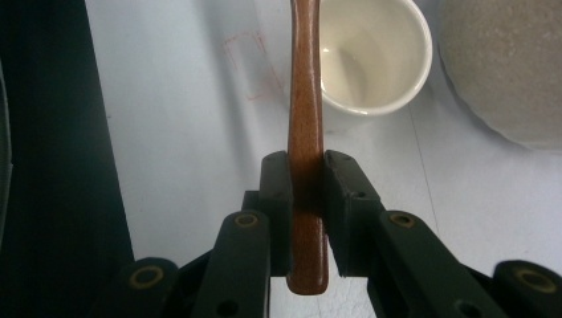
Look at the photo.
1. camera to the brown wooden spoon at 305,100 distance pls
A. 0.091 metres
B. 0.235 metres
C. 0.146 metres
A
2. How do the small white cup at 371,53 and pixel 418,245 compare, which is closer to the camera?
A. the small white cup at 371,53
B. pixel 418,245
B
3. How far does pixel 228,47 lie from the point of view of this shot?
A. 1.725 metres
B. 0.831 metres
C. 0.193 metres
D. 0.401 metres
C
